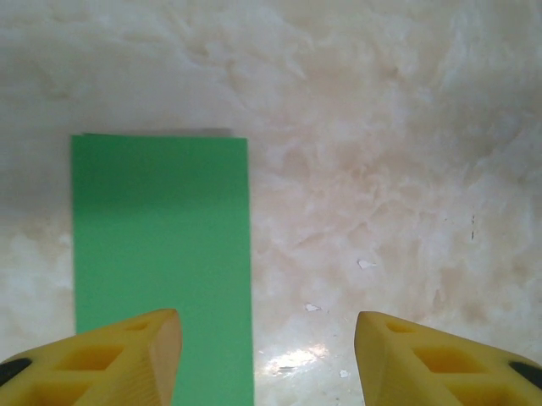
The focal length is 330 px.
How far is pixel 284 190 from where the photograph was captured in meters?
0.23

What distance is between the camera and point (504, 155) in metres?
0.30

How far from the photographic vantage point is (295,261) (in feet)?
0.74

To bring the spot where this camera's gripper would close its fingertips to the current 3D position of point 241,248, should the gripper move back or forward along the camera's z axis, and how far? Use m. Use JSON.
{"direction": "forward", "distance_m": 0.120}

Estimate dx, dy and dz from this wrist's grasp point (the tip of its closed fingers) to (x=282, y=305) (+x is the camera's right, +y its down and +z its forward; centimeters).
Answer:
(1.0, 3.2, 12.8)

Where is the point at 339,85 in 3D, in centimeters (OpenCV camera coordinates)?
(5.5, -8.9, 24.6)

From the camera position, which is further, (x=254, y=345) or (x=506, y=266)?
(x=506, y=266)

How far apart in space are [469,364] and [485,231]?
0.891ft

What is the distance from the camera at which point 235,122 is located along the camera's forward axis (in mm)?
217

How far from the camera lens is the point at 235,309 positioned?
209mm

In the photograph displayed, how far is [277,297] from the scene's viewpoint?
8.68 inches

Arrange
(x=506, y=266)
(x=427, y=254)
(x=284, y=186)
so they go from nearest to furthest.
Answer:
(x=284, y=186) → (x=427, y=254) → (x=506, y=266)

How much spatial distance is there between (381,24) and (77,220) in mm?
262

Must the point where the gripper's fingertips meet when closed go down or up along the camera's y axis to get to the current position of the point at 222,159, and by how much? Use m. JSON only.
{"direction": "up", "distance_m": 0.064}

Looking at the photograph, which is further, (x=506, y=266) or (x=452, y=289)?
(x=506, y=266)

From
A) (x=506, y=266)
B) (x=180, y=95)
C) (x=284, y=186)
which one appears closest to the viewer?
(x=180, y=95)

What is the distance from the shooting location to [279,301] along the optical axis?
0.22 meters

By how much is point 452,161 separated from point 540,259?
0.14m

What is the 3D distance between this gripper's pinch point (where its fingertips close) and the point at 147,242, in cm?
12.3

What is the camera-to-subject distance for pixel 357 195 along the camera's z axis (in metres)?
0.25

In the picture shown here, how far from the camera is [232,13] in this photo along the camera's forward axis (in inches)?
8.66

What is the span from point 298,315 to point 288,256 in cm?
4.0

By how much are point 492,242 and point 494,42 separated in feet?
0.61

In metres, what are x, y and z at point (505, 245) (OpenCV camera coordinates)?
(0.217, 0.036, 0.298)

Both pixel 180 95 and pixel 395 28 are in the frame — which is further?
pixel 395 28

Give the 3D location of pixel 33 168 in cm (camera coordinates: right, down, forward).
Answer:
(-12.4, -2.0, 17.6)

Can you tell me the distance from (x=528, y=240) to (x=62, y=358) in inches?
14.85
